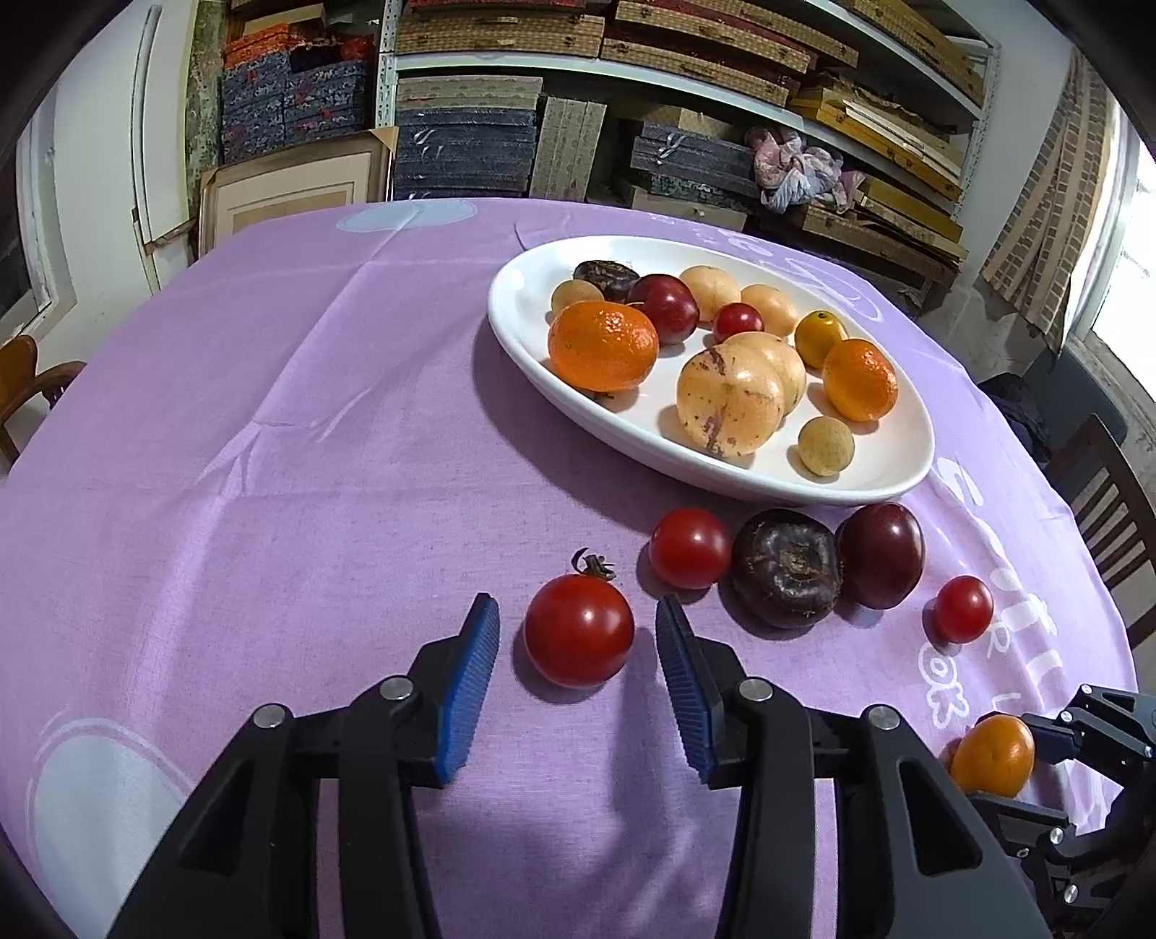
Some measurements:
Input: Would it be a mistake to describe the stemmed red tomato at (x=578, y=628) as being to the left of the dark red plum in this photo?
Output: no
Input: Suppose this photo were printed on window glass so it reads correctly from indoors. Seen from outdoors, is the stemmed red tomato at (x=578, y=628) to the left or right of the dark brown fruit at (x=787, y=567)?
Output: right
